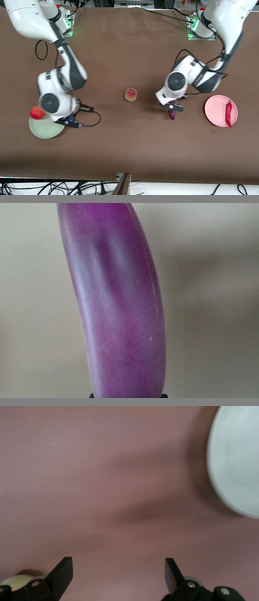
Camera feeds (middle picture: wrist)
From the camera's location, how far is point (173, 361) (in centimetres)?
25.9

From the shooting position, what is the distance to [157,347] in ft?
0.407

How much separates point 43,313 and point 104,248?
0.591ft

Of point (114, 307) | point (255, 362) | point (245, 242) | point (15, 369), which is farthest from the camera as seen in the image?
point (15, 369)

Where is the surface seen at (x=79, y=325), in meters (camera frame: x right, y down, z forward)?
(-0.047, 0.024, 0.267)

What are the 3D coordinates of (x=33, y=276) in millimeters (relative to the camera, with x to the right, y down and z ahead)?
(-88, -22, 261)

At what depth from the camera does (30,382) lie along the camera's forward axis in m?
0.299

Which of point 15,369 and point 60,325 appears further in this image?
point 15,369

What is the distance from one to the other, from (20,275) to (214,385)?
210 millimetres

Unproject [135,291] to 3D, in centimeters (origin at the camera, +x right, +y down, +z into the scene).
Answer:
(0.3, -0.4, 11.4)

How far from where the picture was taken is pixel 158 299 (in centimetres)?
12.4

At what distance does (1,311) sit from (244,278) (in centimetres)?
22.9

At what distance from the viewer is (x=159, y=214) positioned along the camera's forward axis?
0.223m

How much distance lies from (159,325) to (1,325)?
0.704 ft

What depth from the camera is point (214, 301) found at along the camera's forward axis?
9.24 inches

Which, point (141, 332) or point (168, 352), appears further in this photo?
point (168, 352)

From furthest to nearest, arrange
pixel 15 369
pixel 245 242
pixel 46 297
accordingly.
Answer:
pixel 15 369, pixel 46 297, pixel 245 242

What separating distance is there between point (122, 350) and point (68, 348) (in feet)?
0.558

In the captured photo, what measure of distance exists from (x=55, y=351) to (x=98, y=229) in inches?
7.85

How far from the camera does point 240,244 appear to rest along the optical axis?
8.54 inches

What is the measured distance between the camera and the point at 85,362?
278 mm

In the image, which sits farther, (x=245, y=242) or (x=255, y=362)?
(x=255, y=362)

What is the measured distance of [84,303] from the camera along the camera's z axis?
12.0 centimetres
